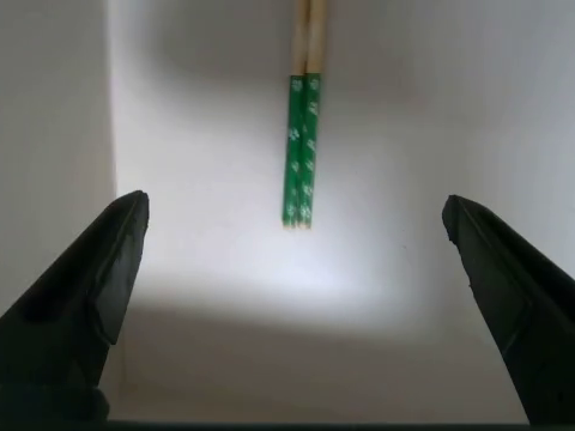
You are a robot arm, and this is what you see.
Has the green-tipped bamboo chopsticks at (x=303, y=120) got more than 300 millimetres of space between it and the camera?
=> no
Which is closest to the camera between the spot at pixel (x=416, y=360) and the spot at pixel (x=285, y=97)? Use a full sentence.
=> Looking at the spot at pixel (x=416, y=360) and the spot at pixel (x=285, y=97), the camera sits closer to the spot at pixel (x=285, y=97).
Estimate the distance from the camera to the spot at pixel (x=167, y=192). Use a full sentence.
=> Looking through the camera, the spot at pixel (x=167, y=192) is about 218 millimetres away.
